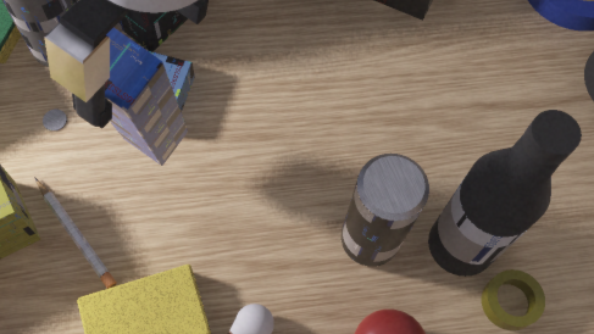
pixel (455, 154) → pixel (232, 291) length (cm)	25
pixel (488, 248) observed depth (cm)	57
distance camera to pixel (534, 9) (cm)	76
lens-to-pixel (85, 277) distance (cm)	64
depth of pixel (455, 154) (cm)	70
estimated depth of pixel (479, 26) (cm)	75
